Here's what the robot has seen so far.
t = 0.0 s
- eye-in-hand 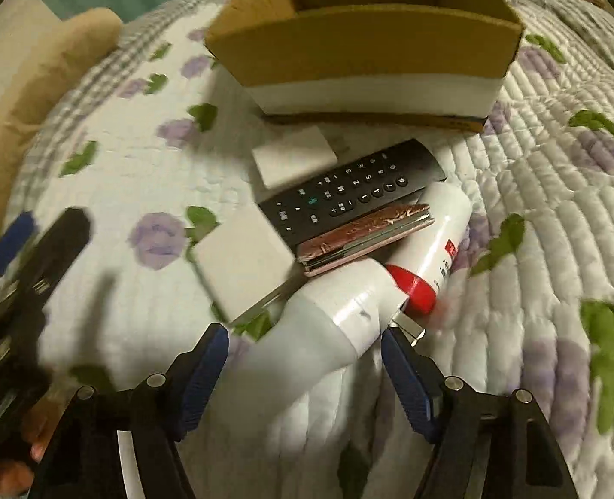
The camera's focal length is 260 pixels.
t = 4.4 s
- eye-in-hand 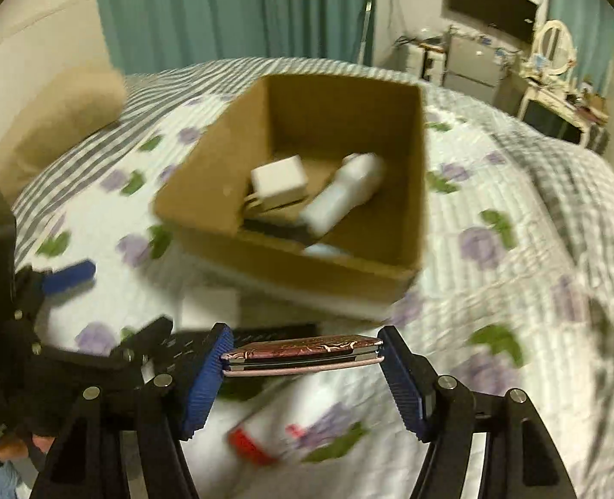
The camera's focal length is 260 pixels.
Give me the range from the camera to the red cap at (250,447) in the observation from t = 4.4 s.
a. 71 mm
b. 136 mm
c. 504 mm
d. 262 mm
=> b.
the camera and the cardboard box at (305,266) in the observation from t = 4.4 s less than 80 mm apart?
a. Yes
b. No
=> b.
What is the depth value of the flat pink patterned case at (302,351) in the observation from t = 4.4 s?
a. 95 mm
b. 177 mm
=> a.
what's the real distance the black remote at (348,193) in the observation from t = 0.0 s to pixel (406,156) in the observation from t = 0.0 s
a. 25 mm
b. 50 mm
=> b.
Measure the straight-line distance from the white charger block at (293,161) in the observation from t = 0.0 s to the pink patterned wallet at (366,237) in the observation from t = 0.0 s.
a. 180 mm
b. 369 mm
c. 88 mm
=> c.
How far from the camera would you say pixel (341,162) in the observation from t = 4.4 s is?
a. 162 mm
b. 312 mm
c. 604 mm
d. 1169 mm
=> b.
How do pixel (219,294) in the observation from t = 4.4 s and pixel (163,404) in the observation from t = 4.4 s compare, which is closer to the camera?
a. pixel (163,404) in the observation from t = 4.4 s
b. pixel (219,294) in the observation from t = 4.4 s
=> a.
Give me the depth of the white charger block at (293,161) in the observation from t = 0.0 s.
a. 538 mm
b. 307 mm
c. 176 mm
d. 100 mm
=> c.
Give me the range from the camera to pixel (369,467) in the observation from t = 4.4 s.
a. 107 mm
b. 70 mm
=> a.
